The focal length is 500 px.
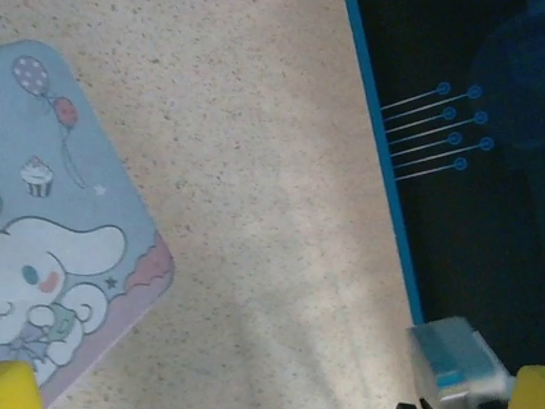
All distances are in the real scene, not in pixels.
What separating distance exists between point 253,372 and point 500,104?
500mm

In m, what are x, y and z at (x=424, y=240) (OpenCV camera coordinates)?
(0.221, 0.053, 0.729)

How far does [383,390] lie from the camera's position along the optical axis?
1.851 feet

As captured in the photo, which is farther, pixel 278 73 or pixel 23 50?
pixel 278 73

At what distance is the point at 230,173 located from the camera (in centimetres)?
42.3

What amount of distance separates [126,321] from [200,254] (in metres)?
0.154

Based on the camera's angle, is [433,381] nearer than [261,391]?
Yes

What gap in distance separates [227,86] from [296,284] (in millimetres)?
193

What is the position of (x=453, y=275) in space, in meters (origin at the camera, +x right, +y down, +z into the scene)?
(0.256, 0.100, 0.705)

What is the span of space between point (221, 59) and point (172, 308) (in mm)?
230

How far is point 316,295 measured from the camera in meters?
0.493

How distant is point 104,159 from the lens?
8.97 inches

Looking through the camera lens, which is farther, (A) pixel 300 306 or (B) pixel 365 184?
(B) pixel 365 184

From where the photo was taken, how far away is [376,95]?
765 millimetres

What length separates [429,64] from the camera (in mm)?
724

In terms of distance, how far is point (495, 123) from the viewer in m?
0.672

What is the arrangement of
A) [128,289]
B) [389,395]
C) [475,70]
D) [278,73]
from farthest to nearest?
1. [475,70]
2. [389,395]
3. [278,73]
4. [128,289]

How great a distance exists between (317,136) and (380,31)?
0.988 ft

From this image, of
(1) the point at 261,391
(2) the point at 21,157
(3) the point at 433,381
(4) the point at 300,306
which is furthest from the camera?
(4) the point at 300,306

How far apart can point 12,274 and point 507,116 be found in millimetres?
647

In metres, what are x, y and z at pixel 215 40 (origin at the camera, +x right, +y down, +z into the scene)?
(-0.051, -0.147, 0.444)

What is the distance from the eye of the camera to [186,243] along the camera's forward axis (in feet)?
1.194

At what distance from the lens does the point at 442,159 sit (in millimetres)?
713
